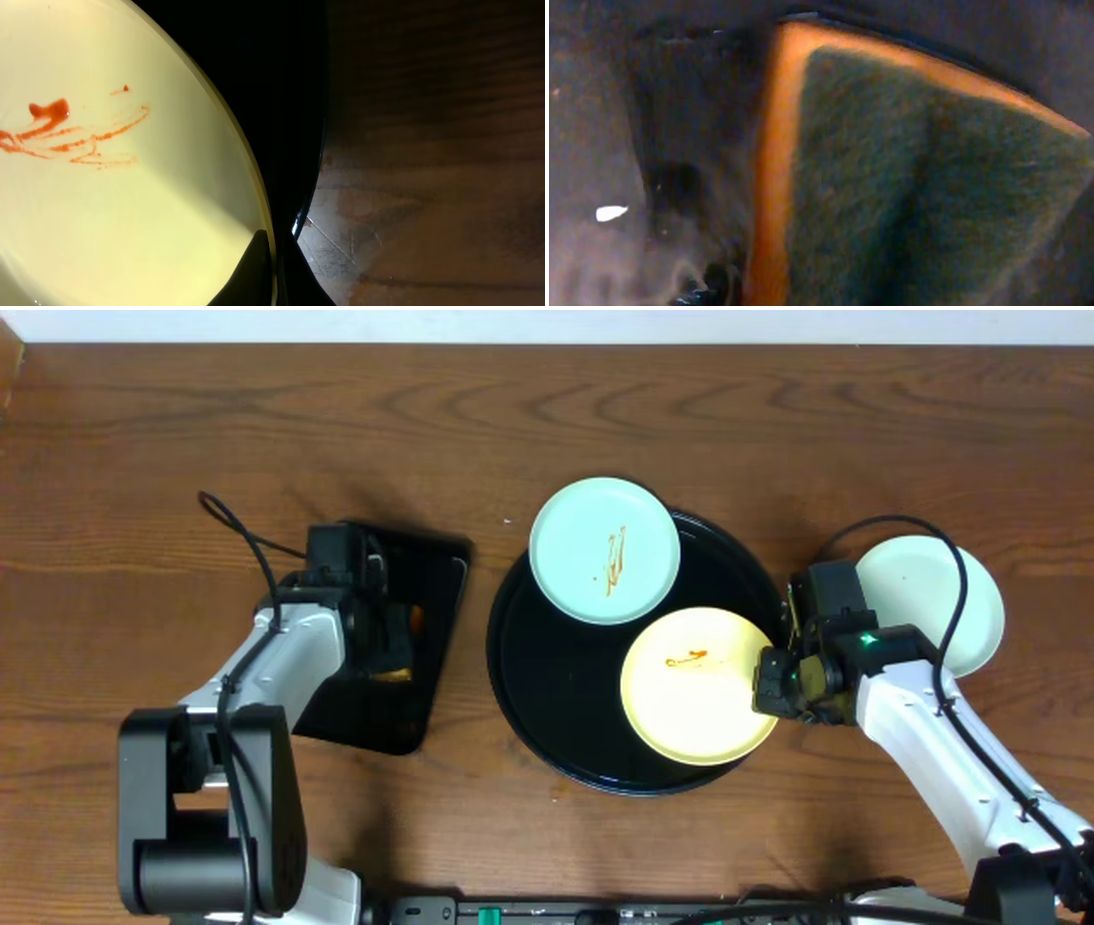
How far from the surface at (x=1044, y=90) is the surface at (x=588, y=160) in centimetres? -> about 10.5 cm
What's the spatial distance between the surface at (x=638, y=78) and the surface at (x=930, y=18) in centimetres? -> about 6.5 cm
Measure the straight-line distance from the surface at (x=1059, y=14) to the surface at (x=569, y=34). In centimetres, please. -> about 10.5 cm
